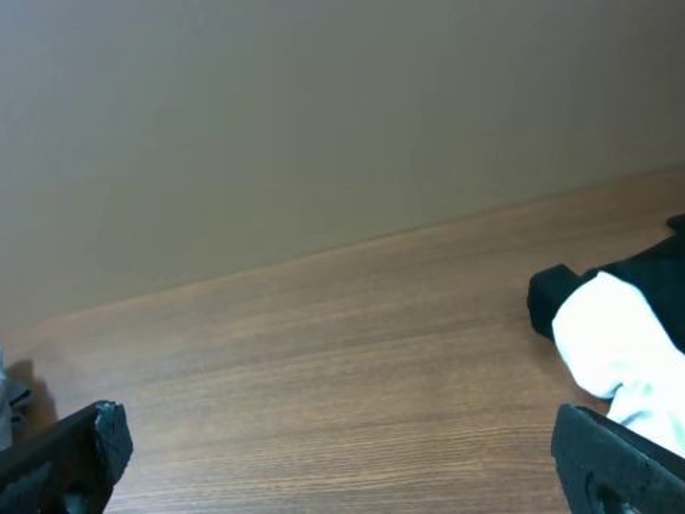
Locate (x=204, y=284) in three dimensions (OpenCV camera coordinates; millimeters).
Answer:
(-205, 41, 690)

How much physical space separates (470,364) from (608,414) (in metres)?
0.108

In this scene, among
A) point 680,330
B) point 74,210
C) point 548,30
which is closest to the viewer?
point 680,330

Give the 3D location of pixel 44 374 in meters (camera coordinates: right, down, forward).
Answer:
(-0.384, 0.152, 0.592)

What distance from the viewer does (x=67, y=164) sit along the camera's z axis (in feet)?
2.066

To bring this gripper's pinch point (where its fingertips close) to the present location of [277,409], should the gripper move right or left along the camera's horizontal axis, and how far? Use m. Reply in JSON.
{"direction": "left", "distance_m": 0.055}

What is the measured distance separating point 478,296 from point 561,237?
0.411 feet

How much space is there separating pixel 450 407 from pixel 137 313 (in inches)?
19.86

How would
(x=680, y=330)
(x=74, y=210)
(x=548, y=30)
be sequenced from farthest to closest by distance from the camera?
1. (x=74, y=210)
2. (x=548, y=30)
3. (x=680, y=330)

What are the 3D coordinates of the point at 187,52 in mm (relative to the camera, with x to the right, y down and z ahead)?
(-181, -239, 537)

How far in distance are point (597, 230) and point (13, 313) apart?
0.890 meters

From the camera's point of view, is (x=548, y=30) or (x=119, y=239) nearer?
(x=548, y=30)

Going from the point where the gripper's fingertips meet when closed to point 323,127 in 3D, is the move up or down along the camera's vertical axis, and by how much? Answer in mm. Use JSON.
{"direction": "up", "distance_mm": 193}

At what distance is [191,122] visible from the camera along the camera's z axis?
0.581 m

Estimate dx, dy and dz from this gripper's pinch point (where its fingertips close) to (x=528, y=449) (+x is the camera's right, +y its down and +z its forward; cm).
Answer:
(11.7, 8.5, 19.3)

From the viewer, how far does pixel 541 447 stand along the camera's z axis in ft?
0.939

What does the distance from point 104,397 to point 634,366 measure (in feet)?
1.616

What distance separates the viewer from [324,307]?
0.519 metres

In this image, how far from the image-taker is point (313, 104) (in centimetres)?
55.5

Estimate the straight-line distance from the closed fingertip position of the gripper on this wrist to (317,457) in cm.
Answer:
26.3

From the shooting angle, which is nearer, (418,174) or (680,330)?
(680,330)

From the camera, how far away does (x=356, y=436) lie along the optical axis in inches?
13.39

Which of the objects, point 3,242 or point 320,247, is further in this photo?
point 3,242

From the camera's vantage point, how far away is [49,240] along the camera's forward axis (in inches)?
27.50

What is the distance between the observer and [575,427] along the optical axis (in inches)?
3.48

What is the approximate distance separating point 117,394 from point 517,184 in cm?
52.4

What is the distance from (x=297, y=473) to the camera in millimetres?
326
